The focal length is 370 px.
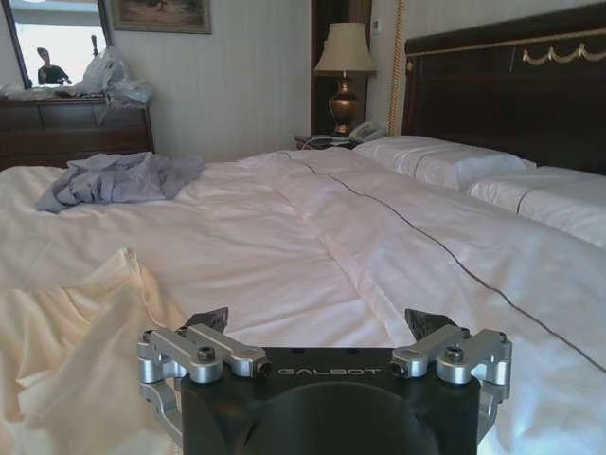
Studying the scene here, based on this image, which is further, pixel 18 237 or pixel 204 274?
pixel 18 237

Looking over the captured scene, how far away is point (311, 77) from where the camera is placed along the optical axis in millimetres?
3696

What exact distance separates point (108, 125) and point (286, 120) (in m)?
1.689

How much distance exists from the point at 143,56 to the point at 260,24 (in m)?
1.107

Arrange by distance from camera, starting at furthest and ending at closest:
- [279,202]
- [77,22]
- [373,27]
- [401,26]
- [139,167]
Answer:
[77,22] → [373,27] → [401,26] → [139,167] → [279,202]

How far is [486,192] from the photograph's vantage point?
116.2cm

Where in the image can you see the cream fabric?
(66,352)

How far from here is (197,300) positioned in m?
0.650

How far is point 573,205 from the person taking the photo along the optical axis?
0.946 meters

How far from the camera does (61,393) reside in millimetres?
403

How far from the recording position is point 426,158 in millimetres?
1569

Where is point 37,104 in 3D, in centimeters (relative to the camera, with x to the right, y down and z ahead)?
(-192.8, -91.9, 270.8)

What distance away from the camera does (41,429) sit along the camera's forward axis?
36.2cm

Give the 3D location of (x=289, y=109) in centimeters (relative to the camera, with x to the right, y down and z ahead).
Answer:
(-10.4, -123.3, 381.0)

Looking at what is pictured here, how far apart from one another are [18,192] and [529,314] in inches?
60.05

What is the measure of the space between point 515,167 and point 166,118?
9.871 ft

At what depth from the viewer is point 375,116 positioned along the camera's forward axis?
2671 millimetres

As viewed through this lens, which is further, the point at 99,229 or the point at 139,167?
the point at 139,167
